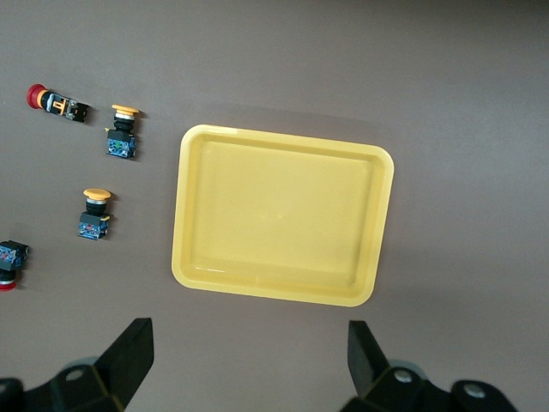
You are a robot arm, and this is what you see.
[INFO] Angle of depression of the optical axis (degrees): 81°
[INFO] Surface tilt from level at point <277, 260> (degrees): 0°
